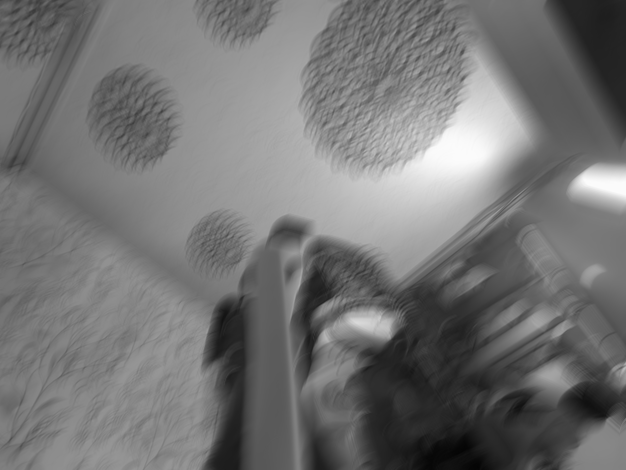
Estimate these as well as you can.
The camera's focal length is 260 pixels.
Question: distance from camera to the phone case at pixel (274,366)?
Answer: approx. 0.078 meters

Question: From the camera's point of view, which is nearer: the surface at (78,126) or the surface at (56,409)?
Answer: the surface at (56,409)

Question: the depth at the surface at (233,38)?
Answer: approx. 0.574 meters

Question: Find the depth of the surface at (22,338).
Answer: approx. 0.364 meters

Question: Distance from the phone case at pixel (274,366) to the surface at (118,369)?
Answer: approx. 0.566 meters

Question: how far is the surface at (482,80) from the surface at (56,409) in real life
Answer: approx. 1.046 meters

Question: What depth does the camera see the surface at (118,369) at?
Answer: approx. 0.457 meters

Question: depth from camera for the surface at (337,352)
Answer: approx. 0.532 meters

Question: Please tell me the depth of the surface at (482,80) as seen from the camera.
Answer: approx. 0.696 meters

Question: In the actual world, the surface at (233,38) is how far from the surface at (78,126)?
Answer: approx. 0.444 meters

